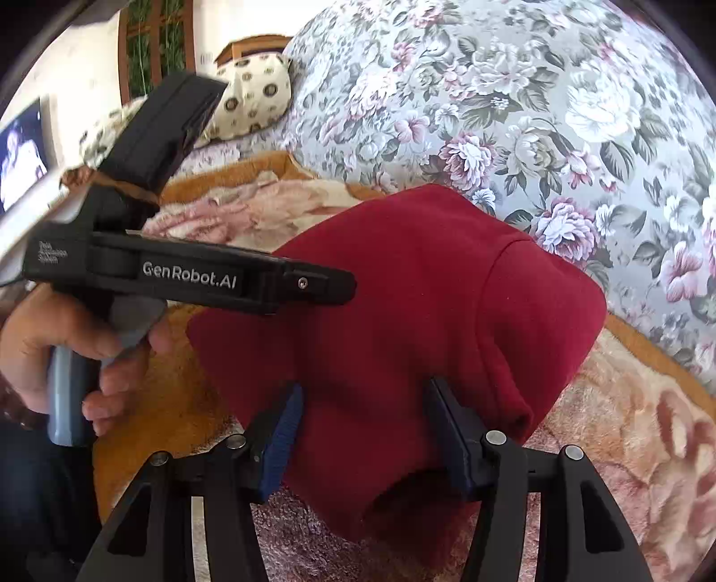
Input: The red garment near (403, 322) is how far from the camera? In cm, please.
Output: 13.1 cm
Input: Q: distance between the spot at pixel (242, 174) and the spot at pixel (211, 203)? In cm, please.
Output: 14.3 cm
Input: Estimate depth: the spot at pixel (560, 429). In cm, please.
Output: 11.8 cm
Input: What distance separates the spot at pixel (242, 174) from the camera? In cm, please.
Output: 49.7 cm
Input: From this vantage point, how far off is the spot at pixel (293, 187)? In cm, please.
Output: 41.7 cm
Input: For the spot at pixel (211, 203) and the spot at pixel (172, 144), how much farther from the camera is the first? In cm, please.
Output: 33.0 cm
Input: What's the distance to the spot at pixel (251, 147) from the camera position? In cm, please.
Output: 52.5 cm
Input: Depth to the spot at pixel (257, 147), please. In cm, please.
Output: 53.0 cm
